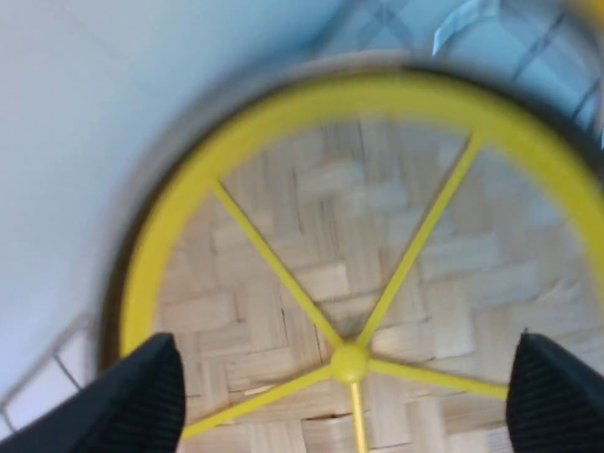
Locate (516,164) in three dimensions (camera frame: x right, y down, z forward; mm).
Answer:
(87, -25, 228)

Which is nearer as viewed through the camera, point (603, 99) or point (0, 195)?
point (0, 195)

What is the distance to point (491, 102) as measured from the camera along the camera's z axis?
0.775ft

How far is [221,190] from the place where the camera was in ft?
0.818

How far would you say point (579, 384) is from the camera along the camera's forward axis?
8.9 centimetres

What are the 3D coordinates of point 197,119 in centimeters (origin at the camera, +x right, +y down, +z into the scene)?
(-5.1, -5.2, 28.1)

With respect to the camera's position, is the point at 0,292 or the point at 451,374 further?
the point at 0,292

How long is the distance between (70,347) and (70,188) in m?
0.131

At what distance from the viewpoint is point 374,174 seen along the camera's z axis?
0.239 metres

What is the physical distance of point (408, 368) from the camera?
21.4 cm

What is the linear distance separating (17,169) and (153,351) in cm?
14.9

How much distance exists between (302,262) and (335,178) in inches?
1.51

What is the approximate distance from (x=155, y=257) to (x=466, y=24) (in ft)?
0.705

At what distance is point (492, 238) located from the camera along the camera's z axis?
0.224 m

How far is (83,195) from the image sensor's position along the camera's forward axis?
259 mm

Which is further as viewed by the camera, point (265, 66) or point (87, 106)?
point (265, 66)

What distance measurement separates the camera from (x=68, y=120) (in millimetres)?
225

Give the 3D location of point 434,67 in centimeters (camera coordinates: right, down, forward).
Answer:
(5.8, -6.9, 24.6)

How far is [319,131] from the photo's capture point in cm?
24.8

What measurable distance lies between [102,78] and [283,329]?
0.120 meters

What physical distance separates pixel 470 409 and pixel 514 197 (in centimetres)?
8.5
